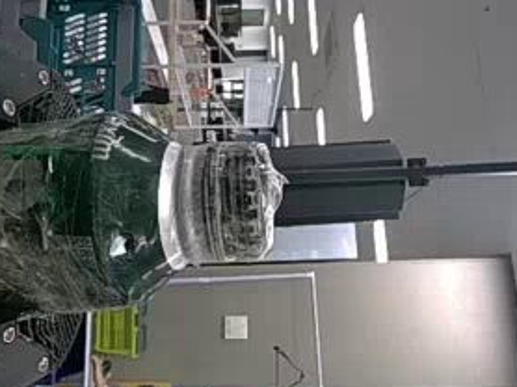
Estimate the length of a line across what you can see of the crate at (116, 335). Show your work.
Real size ≈ 20.8 cm
Edges: (95, 333), (138, 333)
Apparent size = 138 - 95 = 43 px
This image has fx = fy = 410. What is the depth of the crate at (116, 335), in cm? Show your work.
Depth = focal length × real size / apparent size = 410 × 20.8 / 43 = 198.3 cm
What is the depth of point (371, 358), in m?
2.13
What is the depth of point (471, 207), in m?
2.56
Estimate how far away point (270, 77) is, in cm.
204.1
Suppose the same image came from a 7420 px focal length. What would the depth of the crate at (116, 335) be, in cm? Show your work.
Depth = focal length × real size / apparent size = 7420 × 20.8 / 43 = 3589.2 cm
